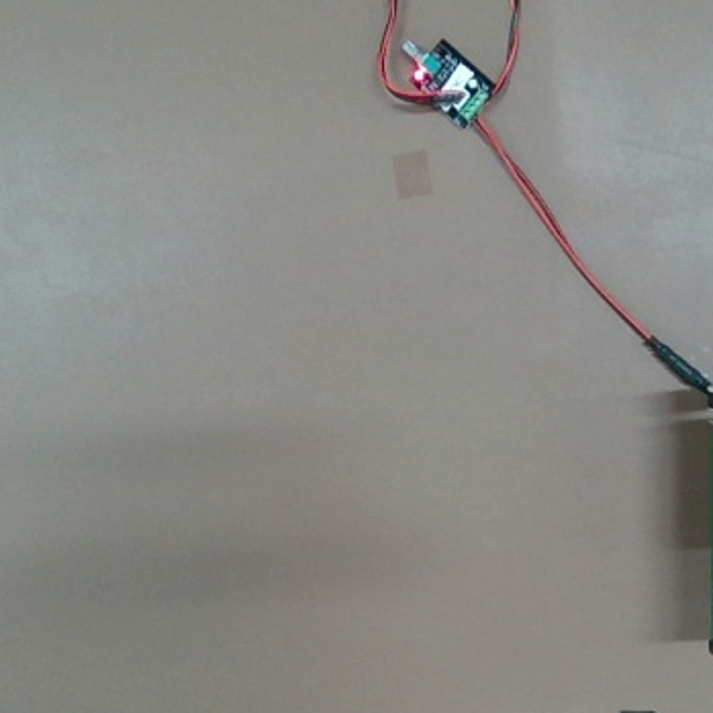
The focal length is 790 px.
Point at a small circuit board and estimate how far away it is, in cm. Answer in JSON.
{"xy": [440, 68], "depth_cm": 52.2}
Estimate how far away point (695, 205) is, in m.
0.54
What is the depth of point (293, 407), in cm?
57.5
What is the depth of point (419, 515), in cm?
58.5
